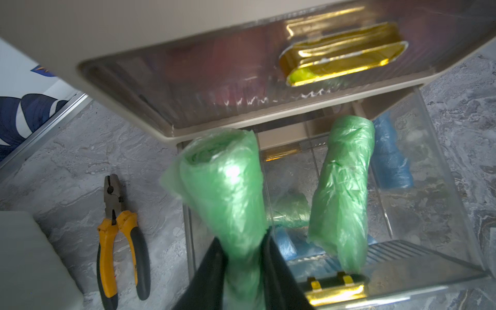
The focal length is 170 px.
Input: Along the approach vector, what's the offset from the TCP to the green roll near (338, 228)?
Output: ~27 mm
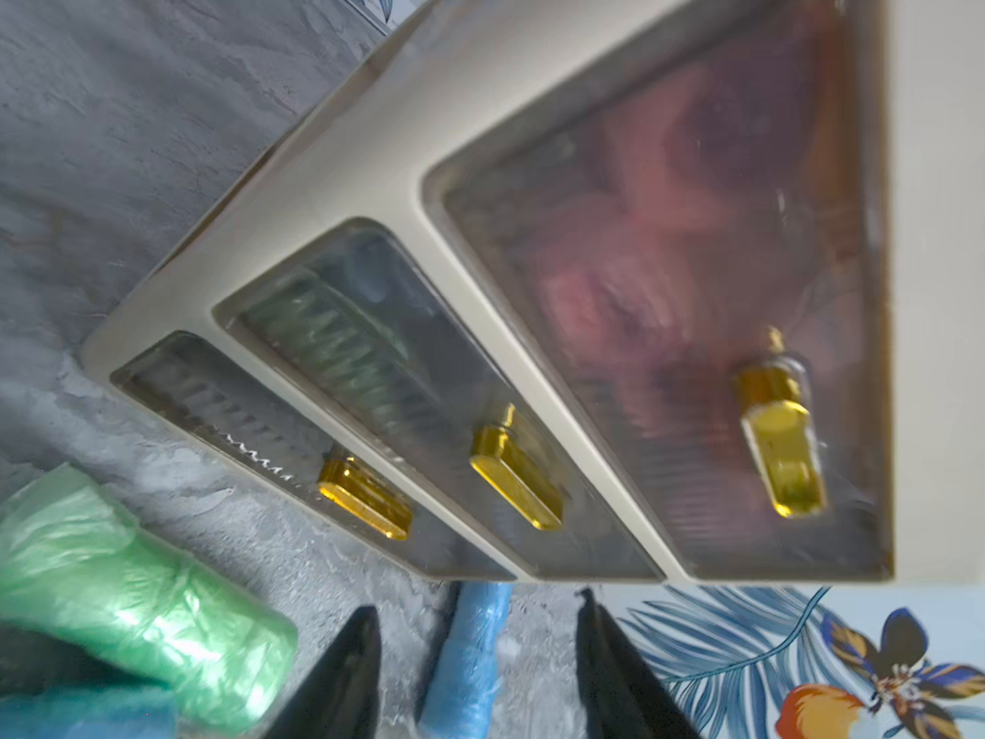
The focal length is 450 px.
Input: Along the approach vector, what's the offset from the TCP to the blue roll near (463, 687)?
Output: ~92 mm
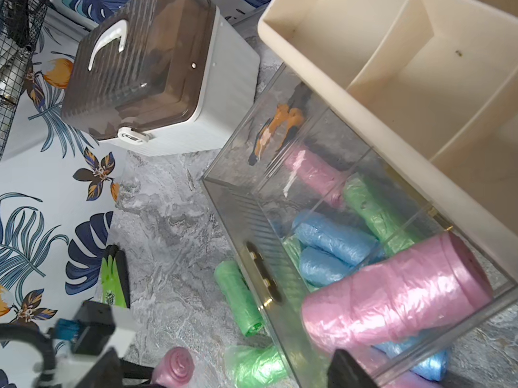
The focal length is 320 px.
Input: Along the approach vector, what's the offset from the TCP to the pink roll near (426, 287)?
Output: ~61 mm
